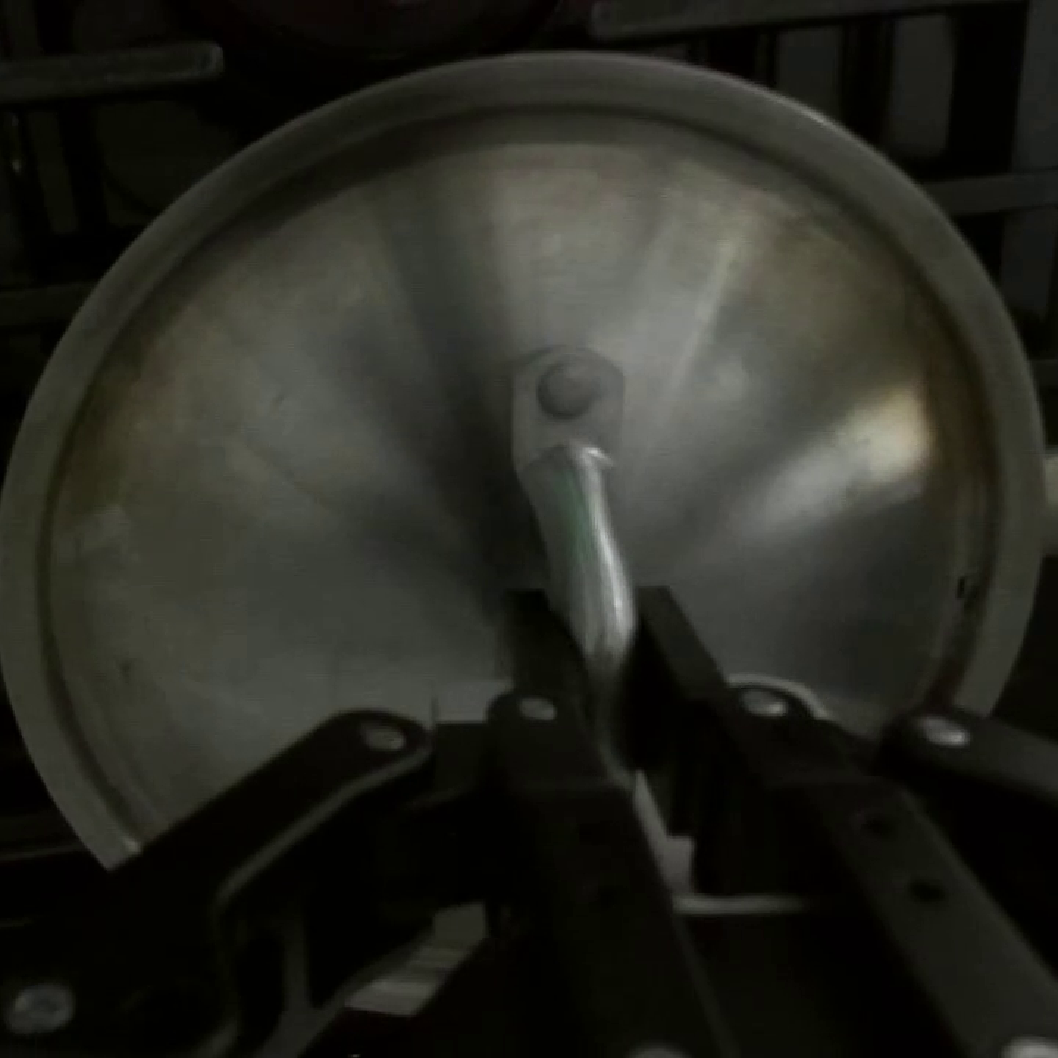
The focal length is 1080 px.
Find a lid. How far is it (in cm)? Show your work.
Location: (266, 541)
Opposite edges: (0, 511), (1014, 337)
Apparent size = √((1014 - 0)² + (511 - 337)²) = 1029 px
True size ≈ 17.3 cm
Depth = focal length · true size / apparent size = 1080 · 17.3 / 1029 = 18.2 cm
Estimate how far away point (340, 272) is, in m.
0.182
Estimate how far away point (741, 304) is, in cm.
18.2
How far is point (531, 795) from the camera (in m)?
0.103
